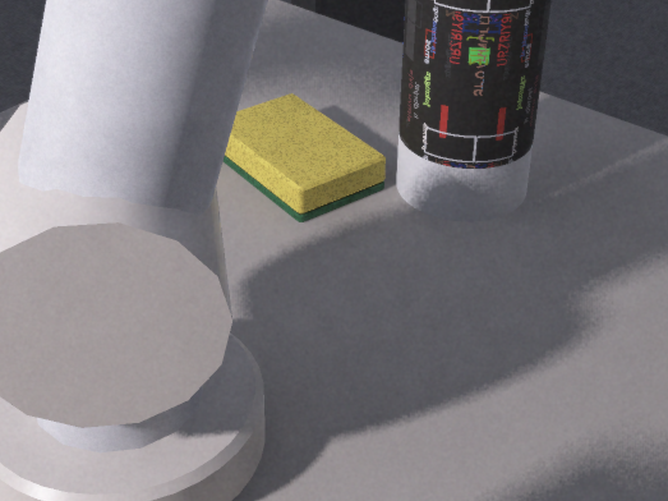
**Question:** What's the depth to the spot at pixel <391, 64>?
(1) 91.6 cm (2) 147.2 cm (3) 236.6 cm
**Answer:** 1

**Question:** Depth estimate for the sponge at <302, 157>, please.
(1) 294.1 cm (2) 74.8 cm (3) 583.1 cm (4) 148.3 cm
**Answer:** 2

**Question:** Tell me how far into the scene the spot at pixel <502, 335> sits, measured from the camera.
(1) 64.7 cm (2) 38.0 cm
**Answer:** 1

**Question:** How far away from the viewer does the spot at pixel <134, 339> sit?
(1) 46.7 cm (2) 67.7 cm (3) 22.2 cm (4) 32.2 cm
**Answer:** 1

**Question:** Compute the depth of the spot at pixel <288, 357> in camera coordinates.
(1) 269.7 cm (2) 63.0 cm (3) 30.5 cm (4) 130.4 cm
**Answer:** 2

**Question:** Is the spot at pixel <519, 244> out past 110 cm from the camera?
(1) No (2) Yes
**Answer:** 1

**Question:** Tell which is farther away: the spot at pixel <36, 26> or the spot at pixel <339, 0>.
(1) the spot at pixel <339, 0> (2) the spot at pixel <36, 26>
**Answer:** 2

